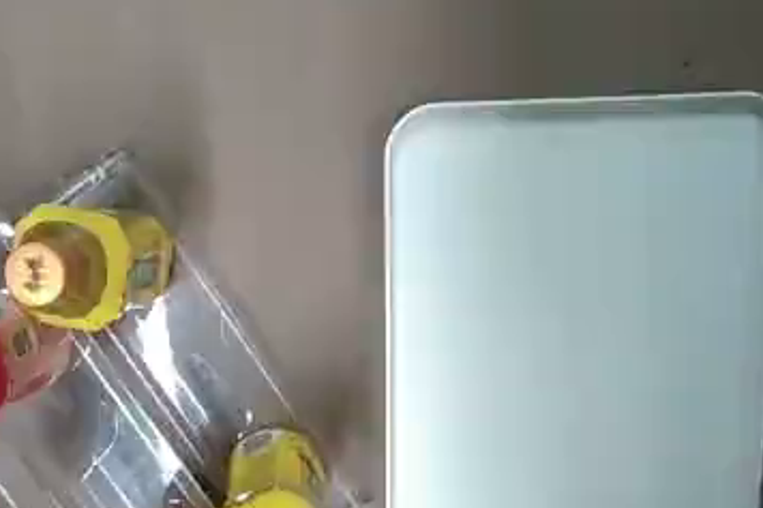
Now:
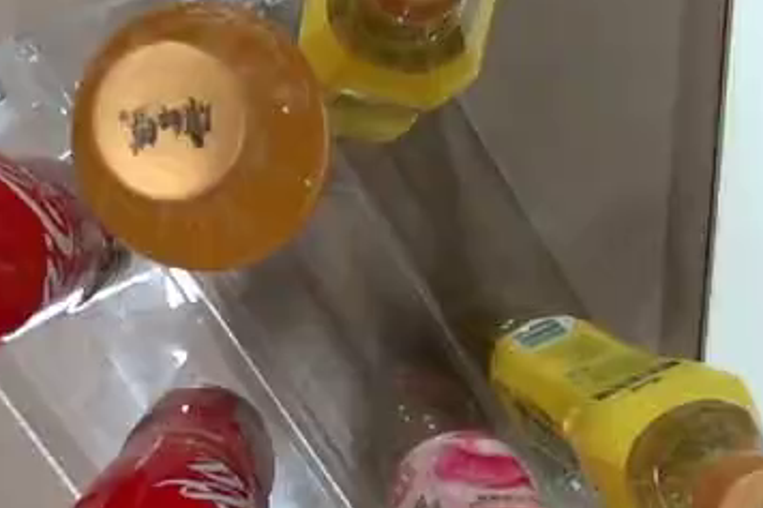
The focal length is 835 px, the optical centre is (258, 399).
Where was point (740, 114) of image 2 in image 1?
[404, 284]
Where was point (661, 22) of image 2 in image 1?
[342, 219]
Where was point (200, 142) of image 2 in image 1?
out of view
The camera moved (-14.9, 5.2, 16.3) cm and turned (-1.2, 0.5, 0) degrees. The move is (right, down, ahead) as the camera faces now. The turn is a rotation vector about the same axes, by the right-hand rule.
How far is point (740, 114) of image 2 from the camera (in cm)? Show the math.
Match in image 1: (404, 284)
Lens distortion: small
Without the rotation = (404, 284) rotated by (1.2, -0.5, 0) degrees = (397, 266)
Shift in x = 397 - 740 = -343 px
Pixels from centre = 397 - 258 = 139 px
Depth = (focal length * move right - pixels from centre * move ahead) / shift = (835 * (-14.9) - 139 * 16.3) / (-343) = (-12441.5 - 2265.7) / (-343) = -14707.2 / (-343) = 42.9 cm
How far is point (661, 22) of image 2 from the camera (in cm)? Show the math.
Match in image 1: (342, 219)
Lens distortion: small
Without the rotation = (342, 219) rotated by (1.2, -0.5, 0) degrees = (335, 201)
Shift in x = 335 - 661 = -326 px
Pixels from centre = 335 - 258 = 77 px
Depth = (focal length * move right - pixels from centre * move ahead) / shift = (835 * (-14.9) - 77 * 16.3) / (-326) = (-12441.5 - 1255.1) / (-326) = -13696.6 / (-326) = 42.0 cm
